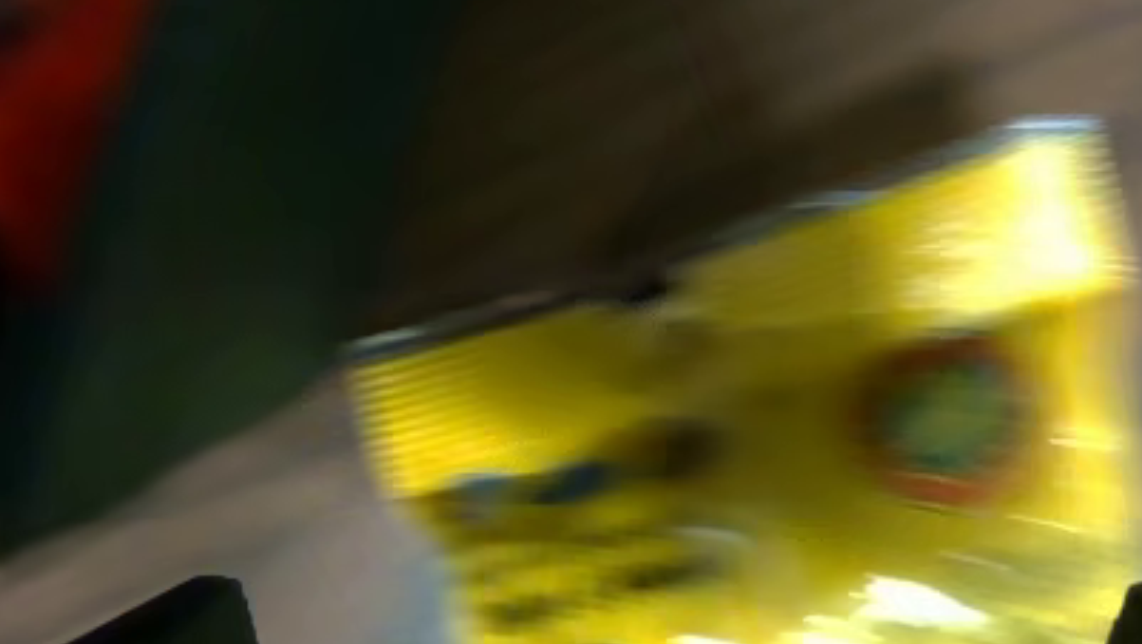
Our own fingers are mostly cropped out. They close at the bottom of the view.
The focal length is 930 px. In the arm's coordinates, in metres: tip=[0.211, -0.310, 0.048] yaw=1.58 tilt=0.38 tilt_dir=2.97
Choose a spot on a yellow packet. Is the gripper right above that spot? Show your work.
Yellow packet: at (770, 483)
Spot straight below the gripper: (649, 530)
Error right in the image ≈ 0.016 m
Error up in the image ≈ 0.007 m
Image right, in the arm's axes = (cos(yaw), sin(yaw)) = (cos(1.58), sin(1.58)) = (-0.009, 1.000)
Image up, in the arm's axes = (-sin(yaw), cos(yaw)) = (-1.000, -0.009)
Move = error right · image right + error up · image up = 0.016 · (-0.009, 1.000) + 0.007 · (-1.000, -0.009) = (-0.007, 0.016) m
New position = tip + move = (0.211, -0.310) + (-0.007, 0.016) = (0.204, -0.294) m
Length of the move = √((-0.007)² + 0.016²) = 0.017 m
Lined up (within 0.02 m)? 0.017 < 0.02, so yes
